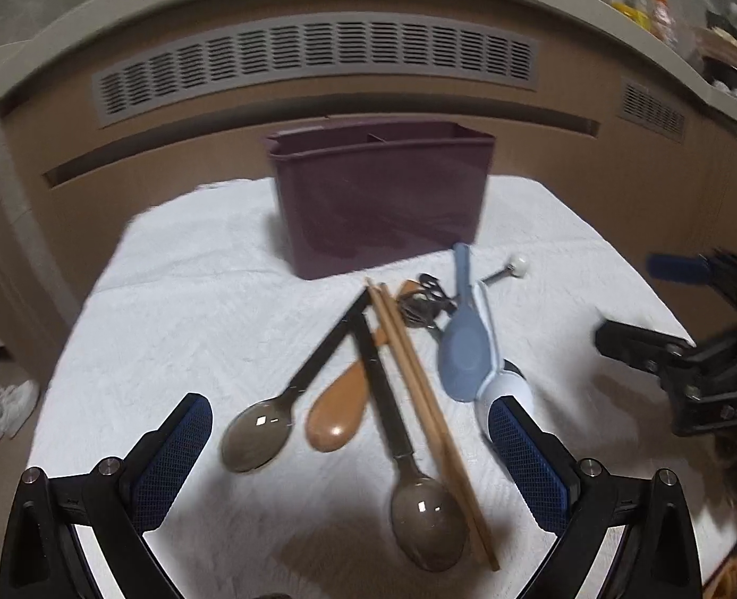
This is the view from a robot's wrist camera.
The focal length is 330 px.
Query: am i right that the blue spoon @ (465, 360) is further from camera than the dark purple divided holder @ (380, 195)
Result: no
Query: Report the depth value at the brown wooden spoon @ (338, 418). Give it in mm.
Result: 172
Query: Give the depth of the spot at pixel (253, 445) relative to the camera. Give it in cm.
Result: 15.3
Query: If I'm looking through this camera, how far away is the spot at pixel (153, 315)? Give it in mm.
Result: 230
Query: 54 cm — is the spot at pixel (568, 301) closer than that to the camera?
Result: yes
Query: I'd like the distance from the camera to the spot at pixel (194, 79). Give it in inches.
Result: 10.8
